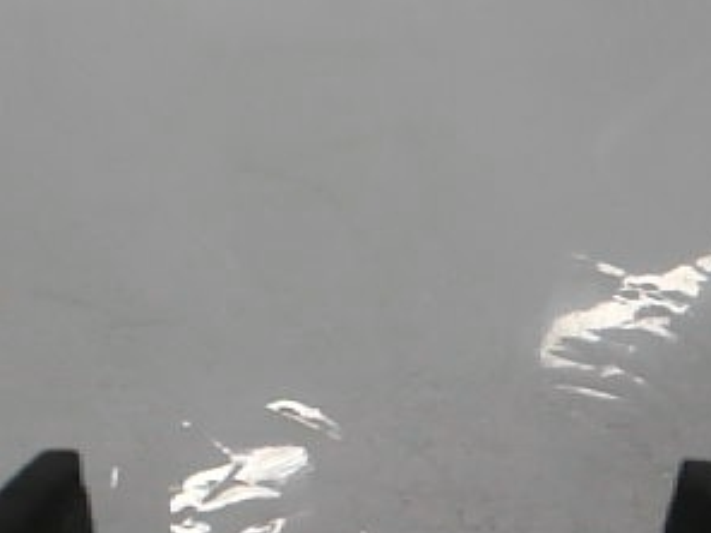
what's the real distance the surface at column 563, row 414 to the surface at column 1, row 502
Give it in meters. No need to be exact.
0.18
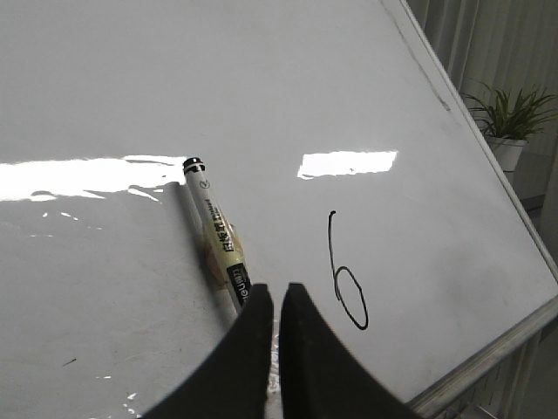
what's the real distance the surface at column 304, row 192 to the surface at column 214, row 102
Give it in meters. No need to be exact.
0.11
